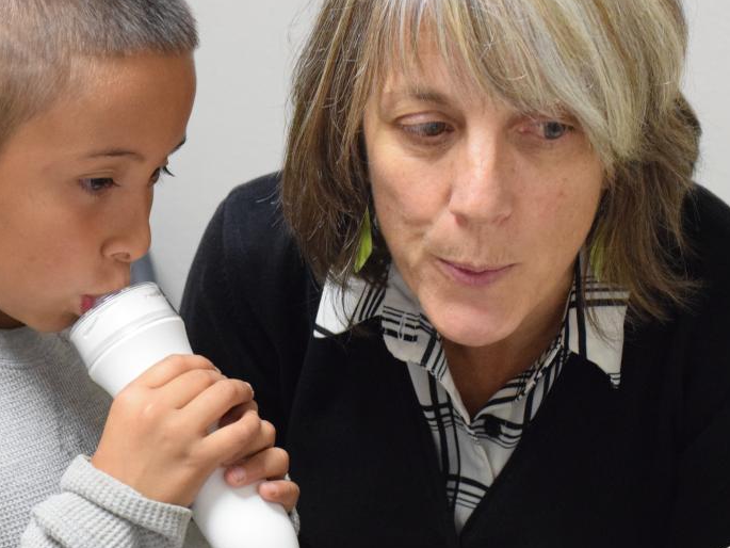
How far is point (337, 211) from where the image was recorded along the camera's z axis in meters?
1.08

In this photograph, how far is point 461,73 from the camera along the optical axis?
0.89 meters

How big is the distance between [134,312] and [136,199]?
0.07 m

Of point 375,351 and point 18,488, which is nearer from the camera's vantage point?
point 18,488

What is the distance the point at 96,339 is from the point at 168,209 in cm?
105

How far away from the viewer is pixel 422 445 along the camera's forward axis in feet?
3.62

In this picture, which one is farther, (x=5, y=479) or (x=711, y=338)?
(x=711, y=338)

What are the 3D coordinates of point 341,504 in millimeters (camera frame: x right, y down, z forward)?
(-21, 208, 1149)

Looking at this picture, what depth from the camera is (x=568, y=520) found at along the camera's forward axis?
1.11 metres

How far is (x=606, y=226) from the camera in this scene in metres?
1.05

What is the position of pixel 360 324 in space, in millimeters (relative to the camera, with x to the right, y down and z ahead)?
(-4, 45, 1118)

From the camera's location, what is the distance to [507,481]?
1088 mm

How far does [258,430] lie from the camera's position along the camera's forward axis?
821 millimetres

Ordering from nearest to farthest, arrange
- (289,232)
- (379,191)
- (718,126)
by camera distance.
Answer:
(379,191), (289,232), (718,126)

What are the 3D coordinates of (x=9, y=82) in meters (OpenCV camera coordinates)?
(-0.23, -0.12, 0.79)

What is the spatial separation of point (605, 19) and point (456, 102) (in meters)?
0.12

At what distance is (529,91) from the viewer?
88cm

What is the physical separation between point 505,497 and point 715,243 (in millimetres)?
286

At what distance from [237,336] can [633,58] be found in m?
0.45

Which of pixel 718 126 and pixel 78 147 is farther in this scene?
pixel 718 126

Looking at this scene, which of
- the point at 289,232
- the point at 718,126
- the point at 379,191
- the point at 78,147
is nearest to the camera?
the point at 78,147

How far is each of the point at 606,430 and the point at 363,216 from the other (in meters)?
0.28

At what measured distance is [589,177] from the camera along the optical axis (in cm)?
94
